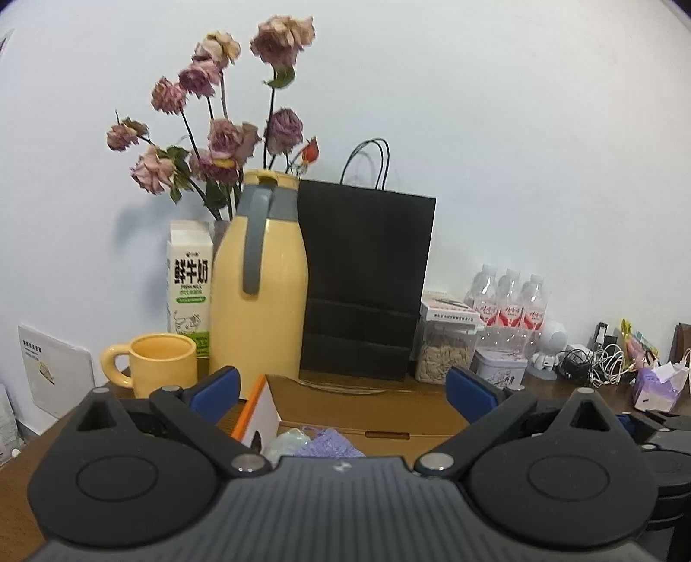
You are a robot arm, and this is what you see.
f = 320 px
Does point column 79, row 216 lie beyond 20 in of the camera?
Yes.
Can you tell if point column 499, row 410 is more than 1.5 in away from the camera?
Yes.
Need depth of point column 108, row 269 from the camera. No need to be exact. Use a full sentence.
Measured from the camera, point column 108, row 269 is 26 in away.
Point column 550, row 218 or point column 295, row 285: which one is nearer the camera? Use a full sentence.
Depth-wise, of point column 550, row 218 and point column 295, row 285, the nearer is point column 295, row 285.
